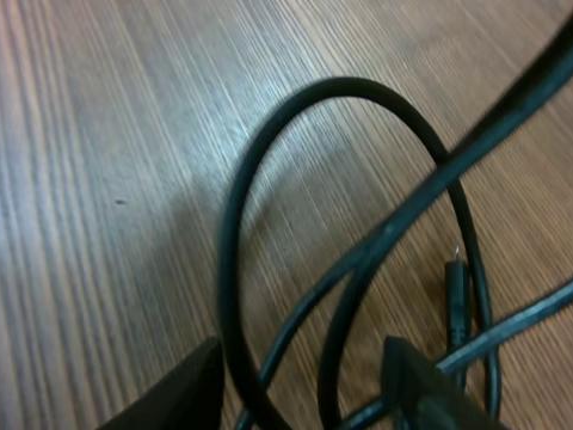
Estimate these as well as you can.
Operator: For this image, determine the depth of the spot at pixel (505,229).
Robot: approximately 17.3 cm
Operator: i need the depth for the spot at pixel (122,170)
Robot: approximately 18.4 cm
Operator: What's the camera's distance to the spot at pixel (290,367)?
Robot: approximately 15.3 cm
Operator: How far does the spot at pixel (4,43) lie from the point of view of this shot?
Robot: approximately 21.1 cm
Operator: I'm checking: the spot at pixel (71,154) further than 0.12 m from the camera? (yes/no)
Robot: yes
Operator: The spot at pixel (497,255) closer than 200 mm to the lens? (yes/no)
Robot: yes
